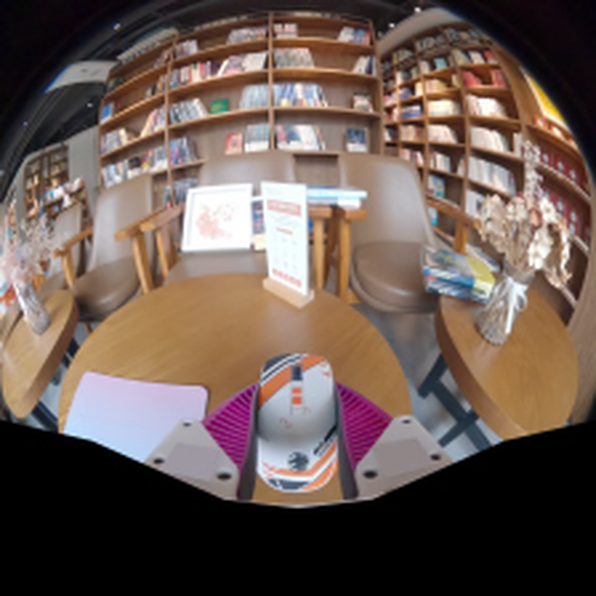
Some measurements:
<question>Figure out whether pixel 355,248 or pixel 440,219 is nearer the camera.</question>
<answer>Pixel 355,248.</answer>
<question>Order pixel 254,219 and pixel 413,344 by distance to the camera: which is closest?</question>
<answer>Pixel 254,219.</answer>
<question>How far from the camera would you say pixel 176,435 is?</question>
<answer>8.1 cm.</answer>
<question>Could you check if pixel 363,437 is closer to the camera than 4 cm? Yes or no?</question>
<answer>No.</answer>
<question>how far is pixel 413,344 from pixel 355,248 in real life</question>
<answer>59.8 cm.</answer>
<question>How far does pixel 440,219 sit from pixel 363,437?</question>
<answer>306.8 cm.</answer>
<question>Range to pixel 152,264?</question>
<answer>88.3 cm.</answer>
